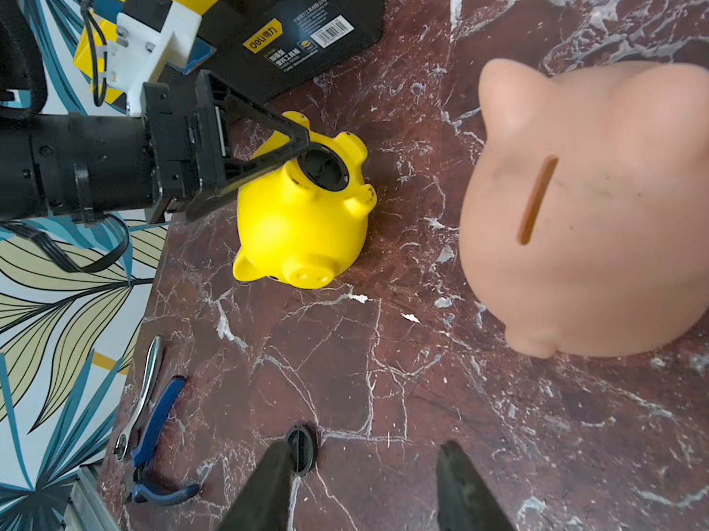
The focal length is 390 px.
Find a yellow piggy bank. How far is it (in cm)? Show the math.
Pixel: (302, 208)
Opposite edges: (300, 287), (312, 132)
Span in the image = √((312 − 300)² + (287 − 132)²) = 155 px
Actual span ≈ 10.8 cm
Distance = focal length × actual span ÷ span in the image = 390 × 10.8 ÷ 155 = 27.2 cm
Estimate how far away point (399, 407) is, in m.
0.272
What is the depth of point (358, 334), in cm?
31.0
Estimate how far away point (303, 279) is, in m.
0.276
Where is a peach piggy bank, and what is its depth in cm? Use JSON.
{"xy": [605, 208], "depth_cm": 13.0}
